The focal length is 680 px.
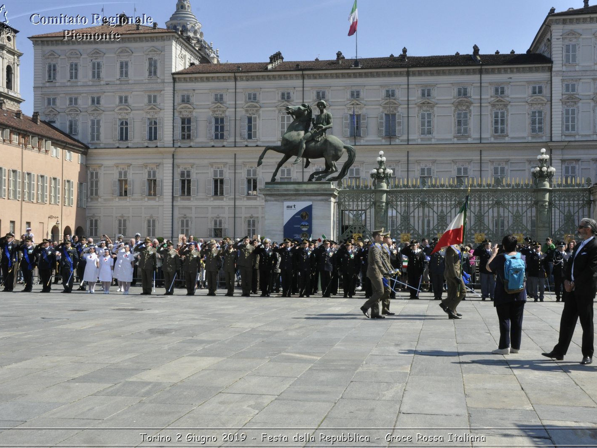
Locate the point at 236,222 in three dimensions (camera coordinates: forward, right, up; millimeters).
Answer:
(54304, -4877, 134)

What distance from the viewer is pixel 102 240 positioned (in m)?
25.0

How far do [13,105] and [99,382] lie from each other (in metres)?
72.4

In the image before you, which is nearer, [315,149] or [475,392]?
[475,392]

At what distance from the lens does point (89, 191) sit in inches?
2239

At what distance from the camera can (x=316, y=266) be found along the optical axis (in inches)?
832

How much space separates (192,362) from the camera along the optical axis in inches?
337

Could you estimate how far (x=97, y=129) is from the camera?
186 feet

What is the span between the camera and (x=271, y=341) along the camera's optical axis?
34.3ft

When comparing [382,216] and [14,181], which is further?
[14,181]

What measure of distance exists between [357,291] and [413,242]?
122 inches

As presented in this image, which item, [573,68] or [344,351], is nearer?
[344,351]

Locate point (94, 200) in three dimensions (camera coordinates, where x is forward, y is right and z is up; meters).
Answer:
(56.72, -16.82, 1.91)

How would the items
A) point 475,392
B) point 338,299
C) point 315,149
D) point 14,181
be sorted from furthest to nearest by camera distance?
point 14,181 → point 315,149 → point 338,299 → point 475,392

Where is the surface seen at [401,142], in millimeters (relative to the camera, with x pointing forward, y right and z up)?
(53371, 8094, 6375)

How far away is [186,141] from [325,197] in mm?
34323

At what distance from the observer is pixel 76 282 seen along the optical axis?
26.5 m

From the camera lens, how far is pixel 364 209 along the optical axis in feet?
84.3

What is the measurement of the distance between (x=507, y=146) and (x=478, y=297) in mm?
33621

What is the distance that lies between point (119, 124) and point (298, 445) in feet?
177

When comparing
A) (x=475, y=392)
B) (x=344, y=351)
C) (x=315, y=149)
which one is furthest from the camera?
(x=315, y=149)

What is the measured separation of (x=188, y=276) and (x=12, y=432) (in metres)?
16.2

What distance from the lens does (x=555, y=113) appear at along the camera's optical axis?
2004 inches
